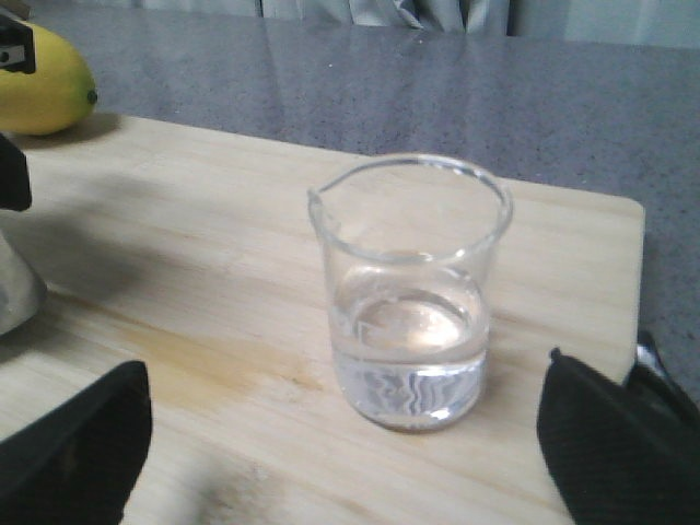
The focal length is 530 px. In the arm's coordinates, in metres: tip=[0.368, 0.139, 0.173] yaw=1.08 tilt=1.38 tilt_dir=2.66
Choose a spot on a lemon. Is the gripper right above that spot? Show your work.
Lemon: pixel (42, 103)
Where the gripper would land: (365, 482)
Gap right in the picture ≈ -0.167 m
Gap up in the picture ≈ 0.217 m
Picture right, in the arm's axes = (cos(yaw), sin(yaw)) = (cos(1.08), sin(1.08)) = (0.471, 0.882)
Picture up, in the arm's axes = (-sin(yaw), cos(yaw)) = (-0.882, 0.471)
Move = gap right · picture right + gap up · picture up = -0.167 · (0.471, 0.882) + 0.217 · (-0.882, 0.471) = (-0.270, -0.045) m
New position = tip + move = (0.368, 0.139) + (-0.270, -0.045) = (0.098, 0.094) m
Distance to move = √((-0.270)² + (-0.045)²) = 0.274 m
Lined up (within 0.02 m)? 0.274 ≥ 0.02, so no
